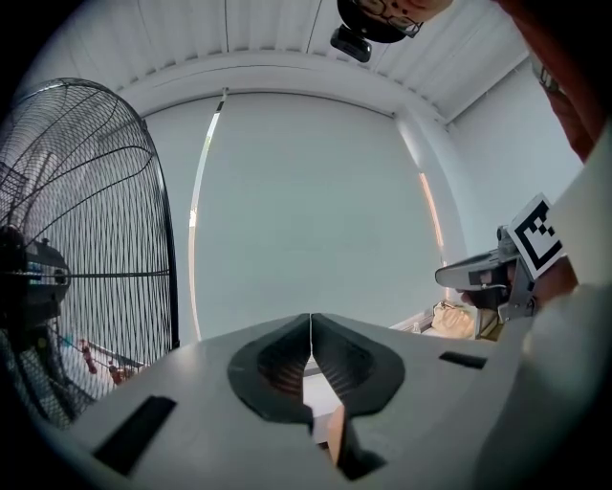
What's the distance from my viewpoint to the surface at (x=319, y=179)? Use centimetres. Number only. 81.2
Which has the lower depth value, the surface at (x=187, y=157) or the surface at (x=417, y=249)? surface at (x=187, y=157)
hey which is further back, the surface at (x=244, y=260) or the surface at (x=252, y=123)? surface at (x=252, y=123)
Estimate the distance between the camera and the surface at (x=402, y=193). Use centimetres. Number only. 95.5
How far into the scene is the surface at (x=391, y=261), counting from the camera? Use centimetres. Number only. 82.9
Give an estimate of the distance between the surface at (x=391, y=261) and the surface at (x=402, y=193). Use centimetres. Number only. 54.6
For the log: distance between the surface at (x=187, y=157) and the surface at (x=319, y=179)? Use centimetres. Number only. 85.5
